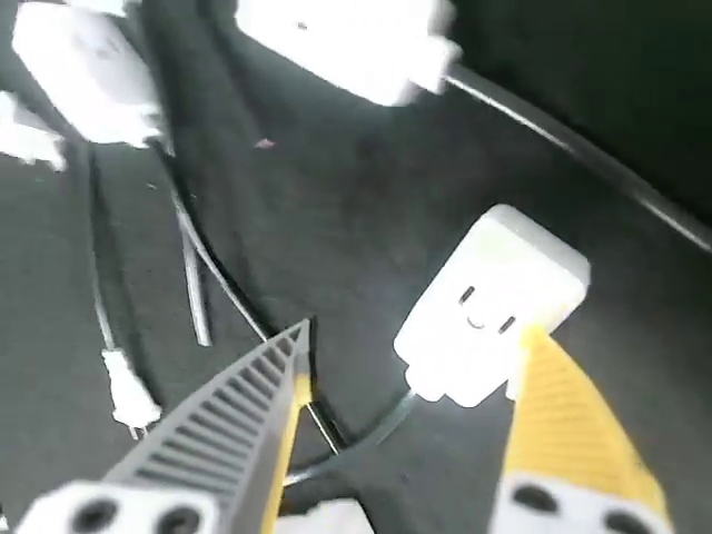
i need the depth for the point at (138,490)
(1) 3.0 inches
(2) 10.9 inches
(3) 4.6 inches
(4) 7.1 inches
(1) 3.0 inches
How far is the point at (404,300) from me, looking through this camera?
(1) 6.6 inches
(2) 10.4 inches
(1) 6.6 inches
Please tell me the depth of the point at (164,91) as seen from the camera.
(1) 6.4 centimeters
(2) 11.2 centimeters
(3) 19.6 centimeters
(3) 19.6 centimeters
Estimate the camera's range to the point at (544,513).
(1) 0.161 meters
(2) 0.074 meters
(2) 0.074 meters
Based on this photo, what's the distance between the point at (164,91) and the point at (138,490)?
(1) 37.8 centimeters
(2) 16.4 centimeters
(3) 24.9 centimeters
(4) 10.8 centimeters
(2) 16.4 centimeters
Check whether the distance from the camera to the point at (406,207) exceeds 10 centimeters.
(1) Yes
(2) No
(1) Yes
